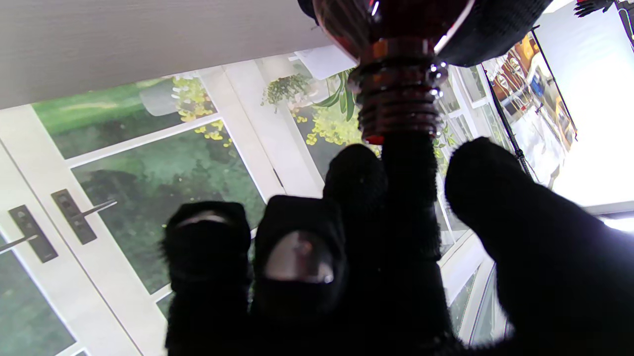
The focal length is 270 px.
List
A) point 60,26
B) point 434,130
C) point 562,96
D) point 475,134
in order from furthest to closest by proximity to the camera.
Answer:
point 562,96 → point 475,134 → point 60,26 → point 434,130

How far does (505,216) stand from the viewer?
0.060 metres

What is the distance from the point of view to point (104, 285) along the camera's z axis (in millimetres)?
344

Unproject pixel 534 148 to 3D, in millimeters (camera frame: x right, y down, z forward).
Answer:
(1500, -199, 1918)

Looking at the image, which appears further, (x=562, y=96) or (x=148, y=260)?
(x=562, y=96)

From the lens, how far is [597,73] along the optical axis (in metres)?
2.466

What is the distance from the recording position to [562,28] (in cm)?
248.4

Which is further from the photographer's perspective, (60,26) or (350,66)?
(350,66)

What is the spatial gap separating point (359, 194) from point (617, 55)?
3.625m

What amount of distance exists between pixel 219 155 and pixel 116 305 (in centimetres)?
25.2

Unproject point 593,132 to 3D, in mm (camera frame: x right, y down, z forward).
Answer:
(2667, -433, 2635)

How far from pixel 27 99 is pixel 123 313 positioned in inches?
11.36

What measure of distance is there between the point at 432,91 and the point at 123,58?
0.393m

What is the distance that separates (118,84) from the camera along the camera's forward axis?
378 mm

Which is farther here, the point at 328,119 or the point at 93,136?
the point at 328,119

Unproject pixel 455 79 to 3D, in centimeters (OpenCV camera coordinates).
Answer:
(49.3, -36.1, 101.4)

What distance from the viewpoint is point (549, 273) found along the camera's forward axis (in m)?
0.052

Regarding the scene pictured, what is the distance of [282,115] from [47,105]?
34.0cm

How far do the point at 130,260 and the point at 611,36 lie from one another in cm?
368.4

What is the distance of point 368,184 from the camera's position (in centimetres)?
7.8

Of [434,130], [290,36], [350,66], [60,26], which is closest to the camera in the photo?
[434,130]

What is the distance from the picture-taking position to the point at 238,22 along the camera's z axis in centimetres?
38.2

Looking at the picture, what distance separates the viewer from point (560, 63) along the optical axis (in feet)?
8.501
